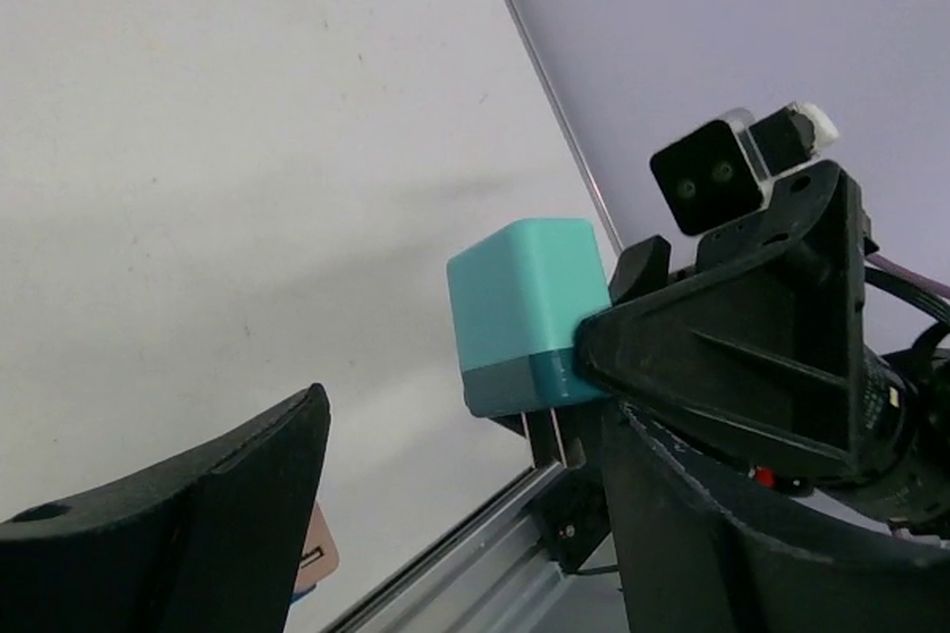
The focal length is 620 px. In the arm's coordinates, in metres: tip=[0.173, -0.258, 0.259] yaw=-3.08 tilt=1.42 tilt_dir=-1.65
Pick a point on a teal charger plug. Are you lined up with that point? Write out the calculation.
Teal charger plug: pixel (528, 282)
Where the gripper would land if lowered vertically: (131, 527)
Offset right in the image: about -0.003 m
Offset up in the image: about 0.024 m
Image right, in the arm's axes = (cos(yaw), sin(yaw)) = (cos(-3.08), sin(-3.08)) = (-0.998, -0.062)
Image up, in the arm's axes = (-sin(yaw), cos(yaw)) = (0.062, -0.998)
Move = offset right * image right + offset up * image up = -0.003 * (-0.998, -0.062) + 0.024 * (0.062, -0.998) = (0.004, -0.024) m
Target = tip + move = (0.173, -0.258) + (0.004, -0.024) = (0.177, -0.282) m
Length of the move = sqrt(0.004^2 + (-0.024)^2) = 0.024 m
Lined up (within 0.02 m)? 0.024 >= 0.02, so no
